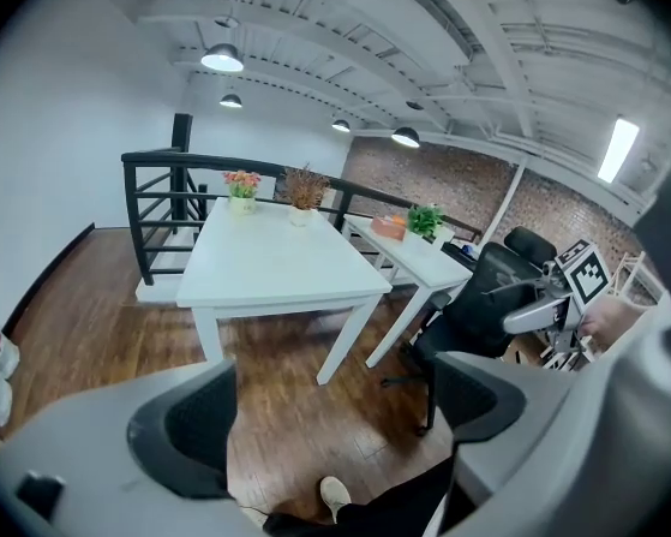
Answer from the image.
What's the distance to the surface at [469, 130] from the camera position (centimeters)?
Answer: 293.6 centimeters.
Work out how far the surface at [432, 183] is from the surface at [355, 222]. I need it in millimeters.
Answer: 3818 millimeters.
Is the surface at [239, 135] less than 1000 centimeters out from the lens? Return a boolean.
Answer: True
